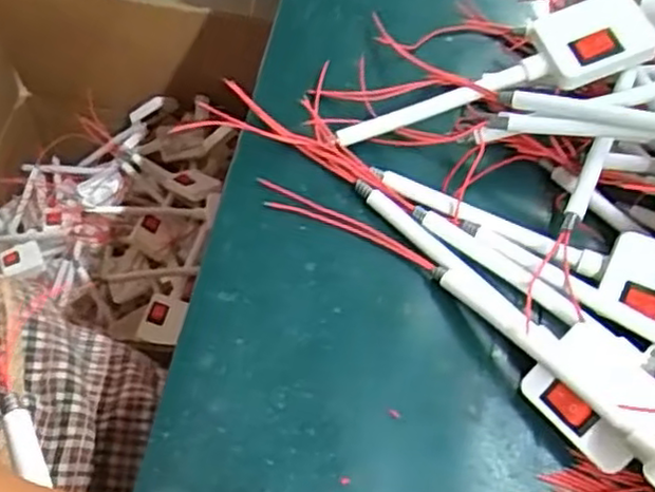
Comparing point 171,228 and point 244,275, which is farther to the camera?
point 171,228

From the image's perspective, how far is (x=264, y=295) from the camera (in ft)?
1.004

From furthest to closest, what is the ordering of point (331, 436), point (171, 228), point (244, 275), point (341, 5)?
point (171, 228), point (341, 5), point (244, 275), point (331, 436)

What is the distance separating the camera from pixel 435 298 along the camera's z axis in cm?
31.4

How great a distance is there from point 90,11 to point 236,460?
1.989ft

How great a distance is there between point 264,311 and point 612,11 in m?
0.212

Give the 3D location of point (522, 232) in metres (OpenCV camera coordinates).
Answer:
(0.085, -0.006, 0.322)

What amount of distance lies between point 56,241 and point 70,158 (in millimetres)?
145

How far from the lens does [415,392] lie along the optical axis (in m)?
0.289

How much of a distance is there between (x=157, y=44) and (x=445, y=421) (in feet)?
1.936

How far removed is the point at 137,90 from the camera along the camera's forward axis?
82.0 cm

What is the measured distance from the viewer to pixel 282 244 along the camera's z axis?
0.319m

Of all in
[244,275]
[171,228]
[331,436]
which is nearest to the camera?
[331,436]

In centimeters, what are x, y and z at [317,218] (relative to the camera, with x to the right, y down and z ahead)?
(-0.4, -1.2, 32.9)

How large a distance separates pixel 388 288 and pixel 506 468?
86mm

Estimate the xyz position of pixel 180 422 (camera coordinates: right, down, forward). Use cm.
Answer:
(-5.5, 6.6, 27.3)

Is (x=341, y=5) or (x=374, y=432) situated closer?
(x=374, y=432)

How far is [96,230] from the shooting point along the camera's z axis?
2.427ft

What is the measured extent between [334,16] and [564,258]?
0.183 metres

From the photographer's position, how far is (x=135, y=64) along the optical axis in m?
0.792

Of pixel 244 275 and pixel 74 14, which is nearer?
pixel 244 275

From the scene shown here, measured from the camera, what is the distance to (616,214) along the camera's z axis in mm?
331

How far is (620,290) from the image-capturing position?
0.304 m
